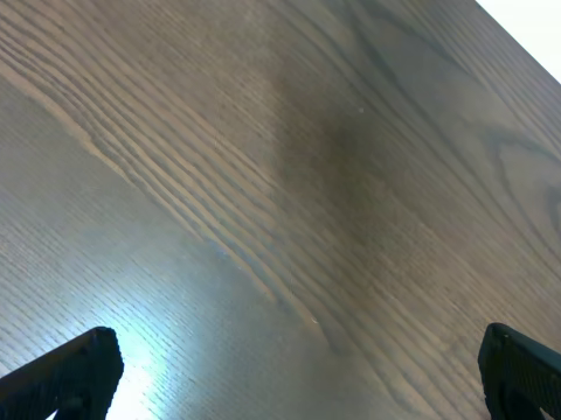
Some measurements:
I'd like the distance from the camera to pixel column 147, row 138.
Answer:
32.3 centimetres
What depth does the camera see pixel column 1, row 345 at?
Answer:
29.6 centimetres
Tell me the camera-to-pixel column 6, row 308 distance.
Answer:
29.8 centimetres
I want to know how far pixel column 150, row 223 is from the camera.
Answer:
31.8 centimetres
